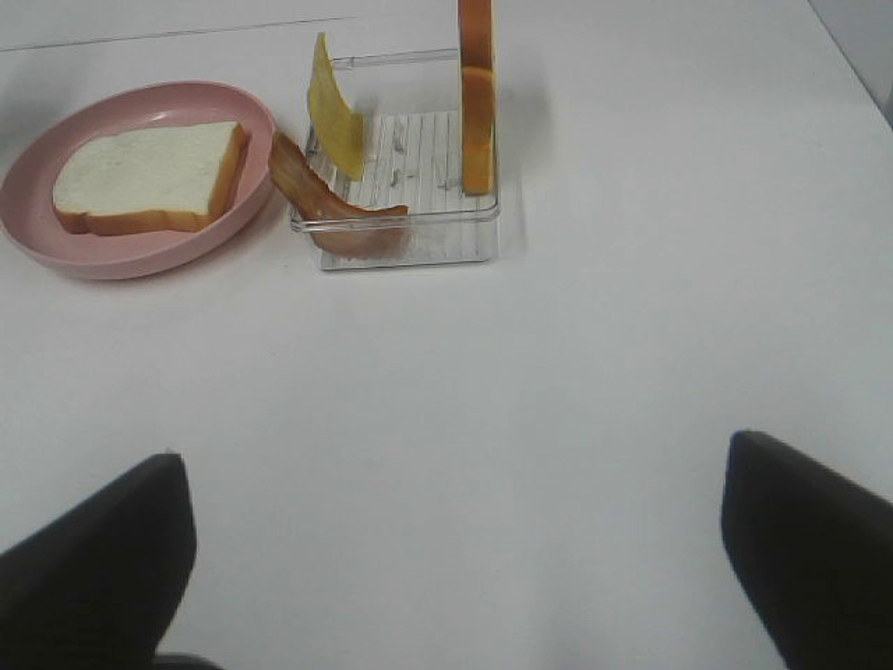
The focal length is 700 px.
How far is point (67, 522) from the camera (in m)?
0.093
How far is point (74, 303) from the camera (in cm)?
47.8
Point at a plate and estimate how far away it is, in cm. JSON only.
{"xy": [182, 103], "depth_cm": 58.9}
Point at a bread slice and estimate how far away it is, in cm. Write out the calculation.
Location: (144, 180)
Endpoints: (57, 182), (236, 175)
Apparent size = sqrt((236 - 57)^2 + (182 - 175)^2) = 179 px
Physical size ≈ 13.1 cm
Depth = focal length * physical size / apparent size = 700 * 13.1 / 179 = 51.2 cm
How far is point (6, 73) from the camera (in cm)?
68.3
